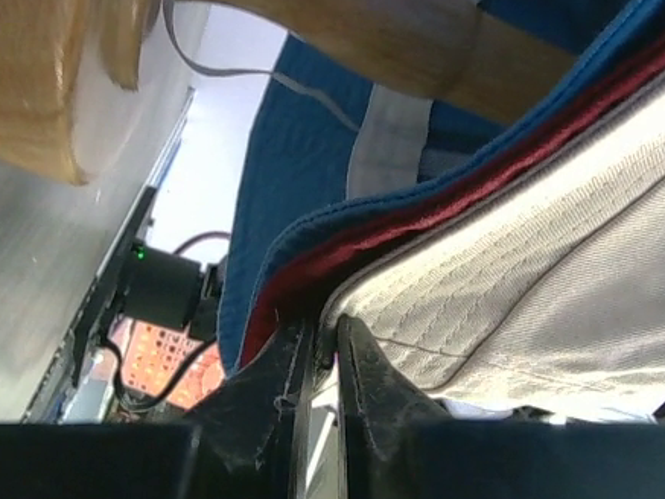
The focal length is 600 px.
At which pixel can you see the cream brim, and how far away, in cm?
(635, 239), 14.4 cm

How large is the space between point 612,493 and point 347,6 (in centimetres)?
14.8

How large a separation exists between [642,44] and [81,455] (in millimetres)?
109

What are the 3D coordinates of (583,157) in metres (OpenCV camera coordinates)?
(0.047, -0.017, 0.110)

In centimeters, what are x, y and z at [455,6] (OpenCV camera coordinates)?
(3.3, -6.5, 15.9)

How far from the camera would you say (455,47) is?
0.522 feet

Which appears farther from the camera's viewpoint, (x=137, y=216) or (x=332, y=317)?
(x=137, y=216)

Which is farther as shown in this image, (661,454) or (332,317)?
(332,317)

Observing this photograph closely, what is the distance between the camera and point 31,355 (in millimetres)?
283

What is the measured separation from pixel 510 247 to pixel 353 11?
0.247 feet

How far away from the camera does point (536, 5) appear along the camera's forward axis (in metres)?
0.167

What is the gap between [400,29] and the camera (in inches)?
6.22

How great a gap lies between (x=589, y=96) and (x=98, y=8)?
3.78 inches

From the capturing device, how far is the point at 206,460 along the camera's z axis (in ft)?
0.131

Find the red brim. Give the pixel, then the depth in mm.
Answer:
(451, 200), 116 mm

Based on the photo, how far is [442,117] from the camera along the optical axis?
0.181 meters

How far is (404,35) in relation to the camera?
158mm

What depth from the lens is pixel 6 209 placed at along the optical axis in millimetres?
178

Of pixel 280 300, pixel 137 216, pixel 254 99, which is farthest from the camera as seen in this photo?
pixel 254 99
